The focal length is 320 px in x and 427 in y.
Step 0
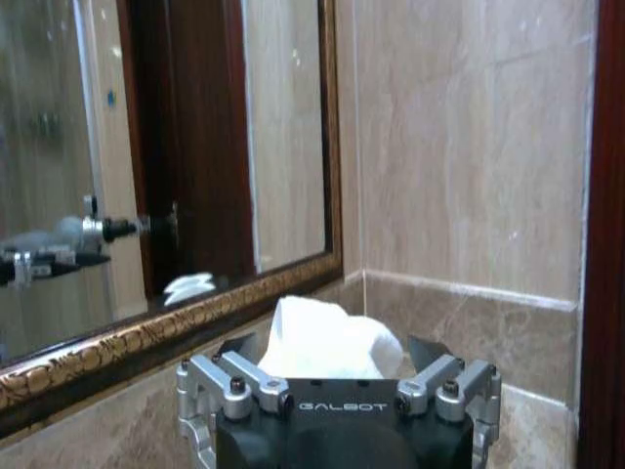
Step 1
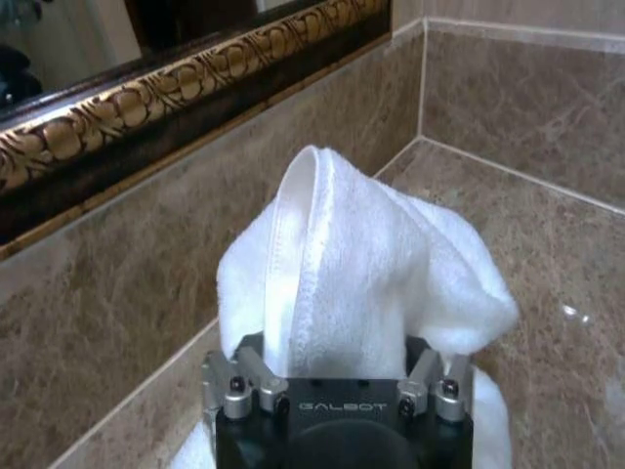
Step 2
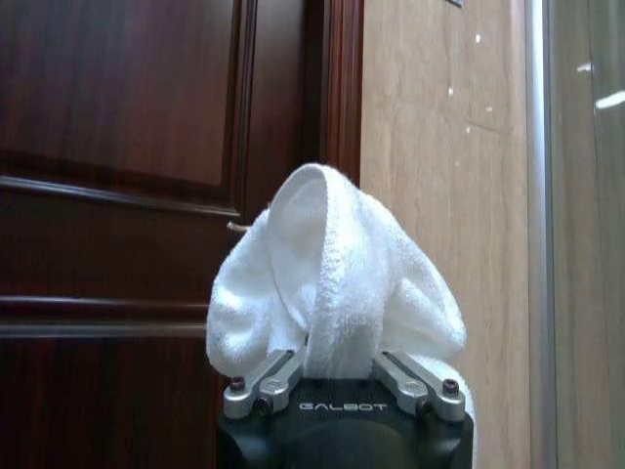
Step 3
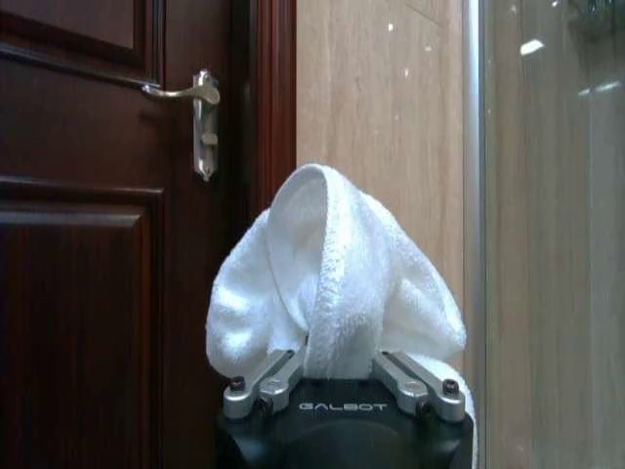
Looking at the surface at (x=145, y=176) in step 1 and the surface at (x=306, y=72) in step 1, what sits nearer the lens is the surface at (x=145, y=176) in step 1.
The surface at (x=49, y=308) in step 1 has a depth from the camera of 19.6 cm.
